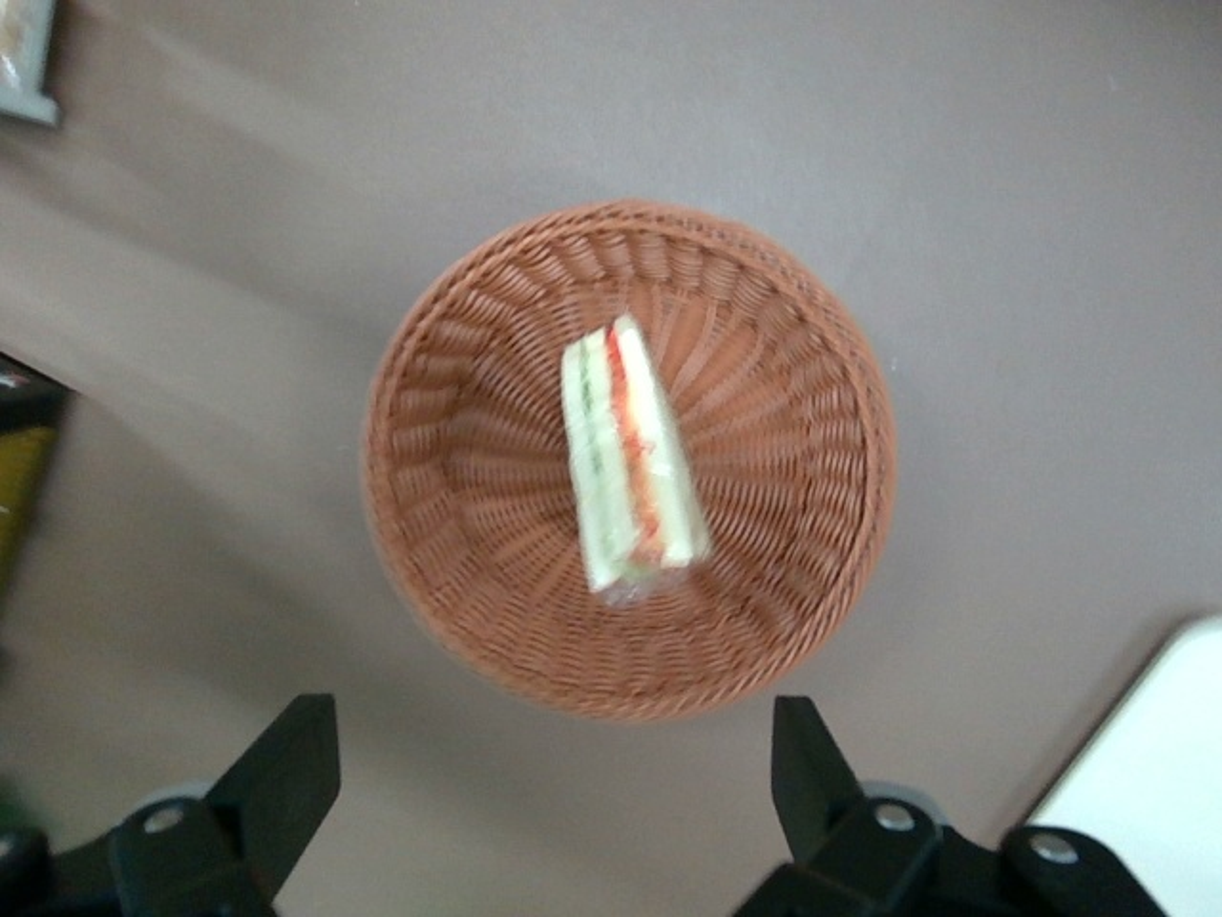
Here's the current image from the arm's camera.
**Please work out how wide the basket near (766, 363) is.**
My estimate is 29.0 cm.

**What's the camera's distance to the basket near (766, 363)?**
It's 42.7 cm away.

